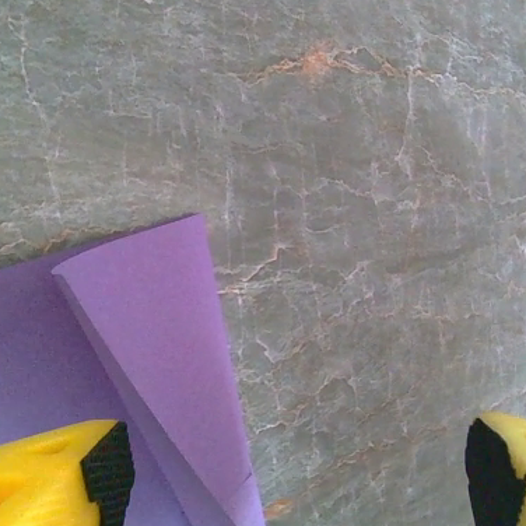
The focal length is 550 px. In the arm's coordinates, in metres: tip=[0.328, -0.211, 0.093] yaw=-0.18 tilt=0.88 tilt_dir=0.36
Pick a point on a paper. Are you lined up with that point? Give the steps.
Paper: pixel (7, 354)
Spot straight below the gripper: (87, 363)
Offset right in the picture ≈ -0.020 m
Offset up in the picture ≈ 0.005 m
Picture right, in the arm's axes = (cos(yaw), sin(yaw)) = (cos(-0.18), sin(-0.18)) = (0.984, -0.179)
Picture up, in the arm's axes = (-sin(yaw), cos(yaw)) = (0.179, 0.984)
Move = offset right × picture right + offset up × picture up = -0.020 × (0.984, -0.179) + 0.005 × (0.179, 0.984) = (-0.019, 0.009) m
Goal = tip + move = (0.328, -0.211) + (-0.019, 0.009) = (0.309, -0.202) m
Length of the move = √((-0.019)² + 0.009²) = 0.021 m
Lined up (within 0.02 m)? 0.021 ≥ 0.02, so no
